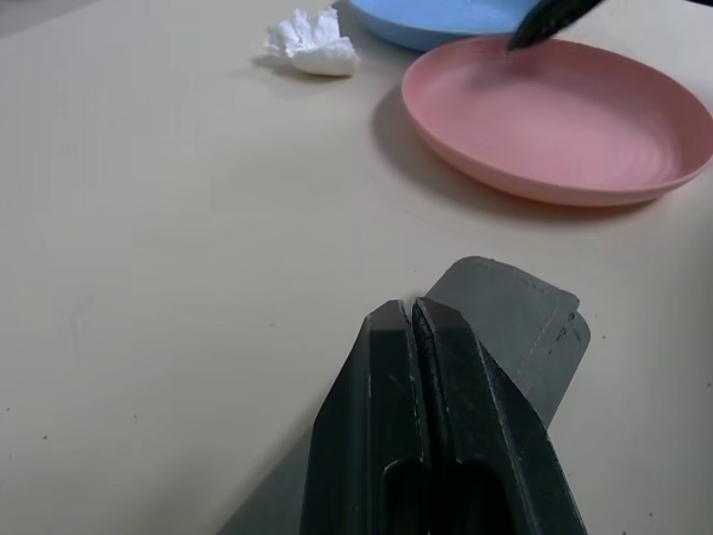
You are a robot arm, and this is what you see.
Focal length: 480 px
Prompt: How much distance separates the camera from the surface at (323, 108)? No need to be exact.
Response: About 322 mm.

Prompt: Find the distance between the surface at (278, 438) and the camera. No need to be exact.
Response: About 164 mm.

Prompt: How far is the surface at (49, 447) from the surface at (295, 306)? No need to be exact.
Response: About 99 mm.

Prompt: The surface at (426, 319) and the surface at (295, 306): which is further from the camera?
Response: The surface at (295, 306).

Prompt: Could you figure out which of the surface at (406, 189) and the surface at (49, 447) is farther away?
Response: The surface at (406, 189).

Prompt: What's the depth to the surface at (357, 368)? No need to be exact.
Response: About 71 mm.

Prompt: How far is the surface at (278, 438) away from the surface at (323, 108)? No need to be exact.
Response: About 228 mm.

